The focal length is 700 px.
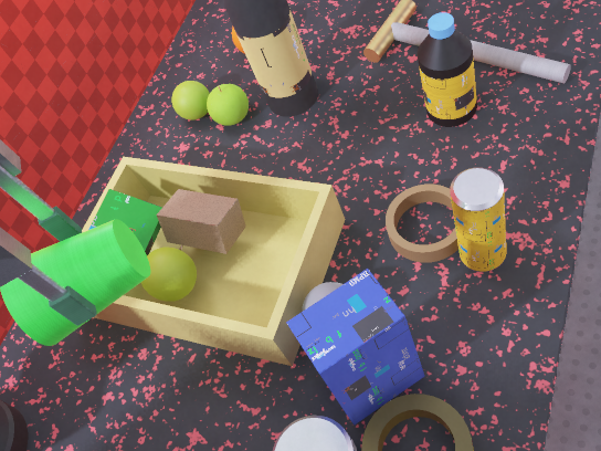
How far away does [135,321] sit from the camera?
0.85 m

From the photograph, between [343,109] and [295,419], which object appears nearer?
[295,419]

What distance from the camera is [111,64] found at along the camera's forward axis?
133.9 centimetres

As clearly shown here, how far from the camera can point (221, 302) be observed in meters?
0.86

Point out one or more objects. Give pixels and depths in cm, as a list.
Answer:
- cup [82, 269]: 46.2 cm
- bottle [447, 73]: 83.1 cm
- box [359, 345]: 61.4 cm

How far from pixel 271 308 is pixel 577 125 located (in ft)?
1.45

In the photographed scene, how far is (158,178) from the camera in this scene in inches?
36.57

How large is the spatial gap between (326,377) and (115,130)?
907 mm

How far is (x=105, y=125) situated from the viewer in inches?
53.12

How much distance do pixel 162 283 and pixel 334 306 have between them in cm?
26.7

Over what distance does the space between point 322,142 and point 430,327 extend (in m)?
0.32

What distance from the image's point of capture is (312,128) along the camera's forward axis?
3.198 ft

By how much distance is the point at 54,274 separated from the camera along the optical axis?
0.46 meters

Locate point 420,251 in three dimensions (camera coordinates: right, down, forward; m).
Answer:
(0.138, 0.030, 0.796)

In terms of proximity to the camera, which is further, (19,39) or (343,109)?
(19,39)

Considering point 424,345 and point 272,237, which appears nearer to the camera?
point 424,345

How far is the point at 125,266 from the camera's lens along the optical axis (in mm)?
465

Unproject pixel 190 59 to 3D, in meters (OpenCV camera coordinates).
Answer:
(-0.176, -0.266, 1.124)
